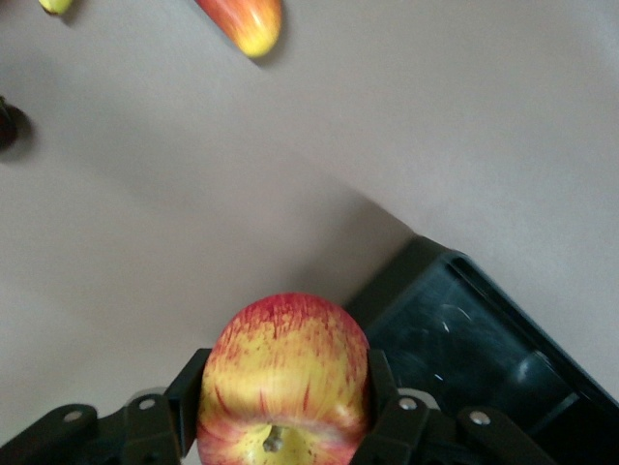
Report the depth value at the spot at (297, 115). Answer: 15.3 inches.
Camera-to-apple located at (284, 383) range? Answer: Looks like 4.8 inches.
in the picture how much farther away the spot at (157, 354) is than the spot at (561, 55) Answer: 3.5 inches.
